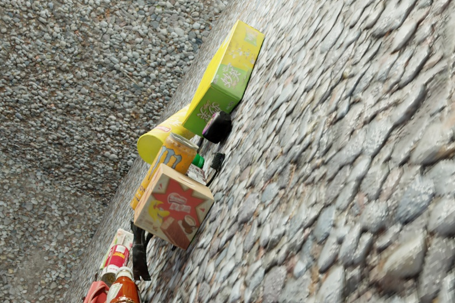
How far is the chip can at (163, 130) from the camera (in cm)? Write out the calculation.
Edge pixels: (137, 149), (186, 116)
Real span across the line of sight ≈ 13.1 cm
Span in pixels = √((186 − 137)² + (149 − 116)²) = 59 px
Focal length ≈ 540 px
Depth = focal length × real span / span in pixels = 540 × 13.1 / 59 = 119.9 cm
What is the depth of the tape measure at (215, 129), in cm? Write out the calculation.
Edge pixels: (227, 113), (210, 141)
Real span across the line of sight ≈ 6.2 cm
Span in pixels = √((227 − 210)² + (141 − 113)²) = 33 px
Depth = focal length × real span / span in pixels = 540 × 6.2 / 33 = 101.5 cm
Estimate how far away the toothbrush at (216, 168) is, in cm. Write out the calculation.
Edge pixels: (222, 152), (180, 247)
Real span across the line of sight ≈ 17.4 cm
Span in pixels = √((222 − 180)² + (247 − 152)²) = 104 px
Depth = focal length × real span / span in pixels = 540 × 17.4 / 104 = 90.3 cm
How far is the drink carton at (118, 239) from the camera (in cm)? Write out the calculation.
Edge pixels: (122, 228), (102, 268)
Real span across the line of sight ≈ 12.2 cm
Span in pixels = √((122 − 102)² + (268 − 228)²) = 45 px
Depth = focal length × real span / span in pixels = 540 × 12.2 / 45 = 146.4 cm
